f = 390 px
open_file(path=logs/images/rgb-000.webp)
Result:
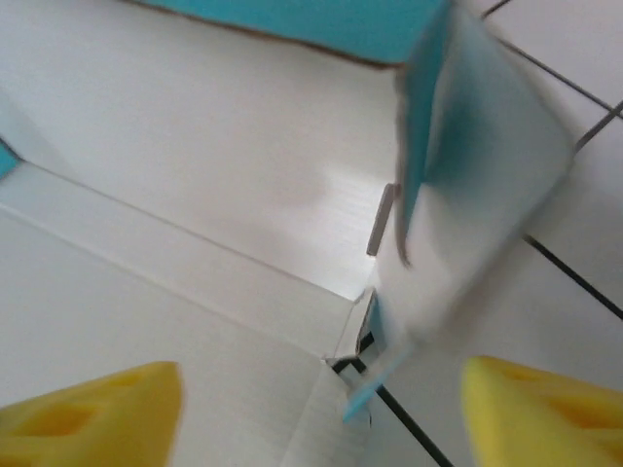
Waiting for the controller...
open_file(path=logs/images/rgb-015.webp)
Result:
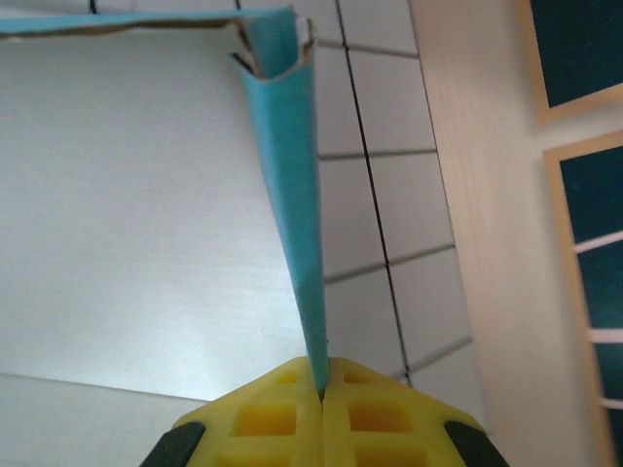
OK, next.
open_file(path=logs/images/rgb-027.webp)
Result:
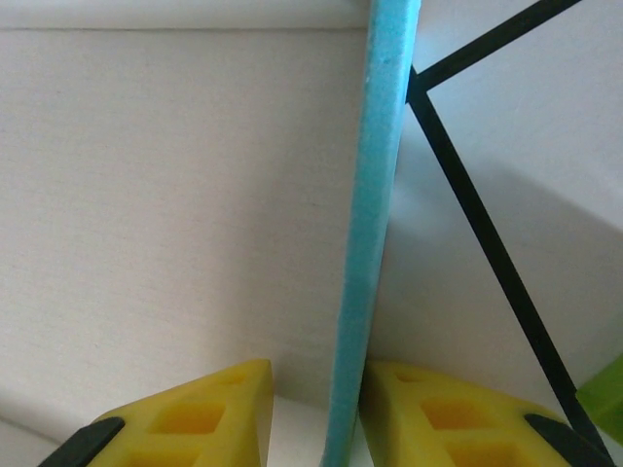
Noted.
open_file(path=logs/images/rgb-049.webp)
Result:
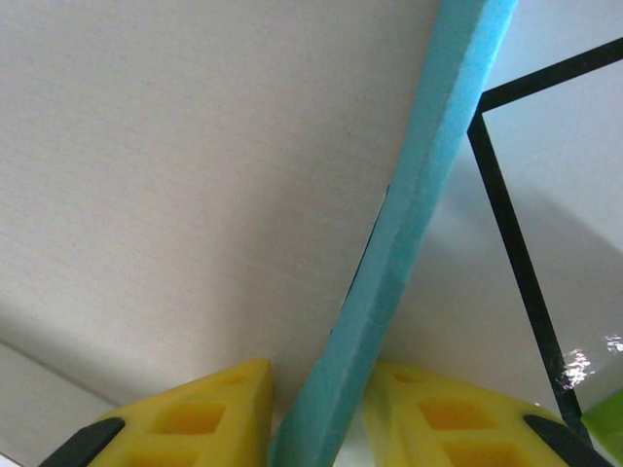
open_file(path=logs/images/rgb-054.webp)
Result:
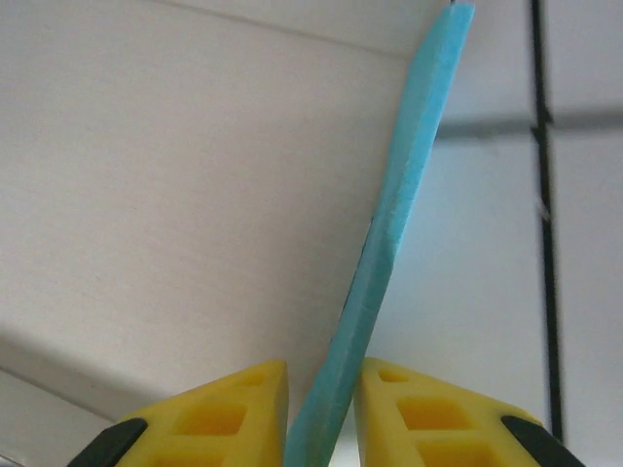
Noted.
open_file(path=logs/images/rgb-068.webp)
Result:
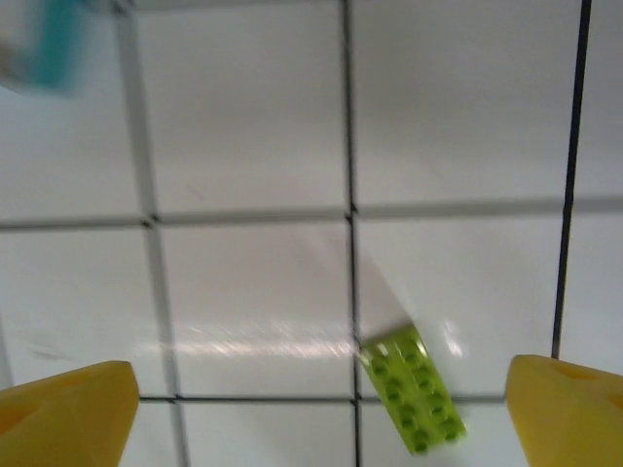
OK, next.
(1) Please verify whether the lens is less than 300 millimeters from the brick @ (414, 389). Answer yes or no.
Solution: Yes.
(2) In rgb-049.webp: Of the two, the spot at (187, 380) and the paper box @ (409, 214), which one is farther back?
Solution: The spot at (187, 380).
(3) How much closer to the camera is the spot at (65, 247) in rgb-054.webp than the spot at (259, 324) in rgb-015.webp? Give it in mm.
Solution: 39 millimeters.
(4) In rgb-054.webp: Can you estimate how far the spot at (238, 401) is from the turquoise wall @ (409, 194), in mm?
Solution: 51 millimeters.
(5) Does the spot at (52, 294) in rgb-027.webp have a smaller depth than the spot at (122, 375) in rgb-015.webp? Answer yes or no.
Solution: Yes.
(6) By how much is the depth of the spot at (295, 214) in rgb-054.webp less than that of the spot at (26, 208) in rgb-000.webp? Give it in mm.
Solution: 80 millimeters.
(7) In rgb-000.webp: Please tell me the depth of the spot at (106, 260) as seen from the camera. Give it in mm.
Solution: 179 millimeters.
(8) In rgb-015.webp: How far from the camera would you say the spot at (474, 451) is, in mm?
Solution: 54 millimeters.
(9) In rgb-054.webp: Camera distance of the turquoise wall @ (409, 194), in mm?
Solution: 77 millimeters.
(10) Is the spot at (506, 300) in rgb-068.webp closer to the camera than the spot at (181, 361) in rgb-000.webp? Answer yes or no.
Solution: No.
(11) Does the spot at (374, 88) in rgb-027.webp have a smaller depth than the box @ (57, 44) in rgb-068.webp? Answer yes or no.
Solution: Yes.
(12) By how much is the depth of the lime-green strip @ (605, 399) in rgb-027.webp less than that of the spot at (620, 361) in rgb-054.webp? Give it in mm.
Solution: 26 millimeters.
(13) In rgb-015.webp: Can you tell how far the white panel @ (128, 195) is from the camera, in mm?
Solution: 182 millimeters.
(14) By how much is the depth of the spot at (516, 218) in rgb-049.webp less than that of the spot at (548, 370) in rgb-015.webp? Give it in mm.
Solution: 260 millimeters.
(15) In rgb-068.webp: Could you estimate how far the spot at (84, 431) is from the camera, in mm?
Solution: 74 millimeters.
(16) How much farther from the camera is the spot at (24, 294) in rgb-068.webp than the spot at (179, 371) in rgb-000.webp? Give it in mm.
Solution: 46 millimeters.
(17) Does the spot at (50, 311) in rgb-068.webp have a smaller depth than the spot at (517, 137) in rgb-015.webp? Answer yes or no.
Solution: Yes.
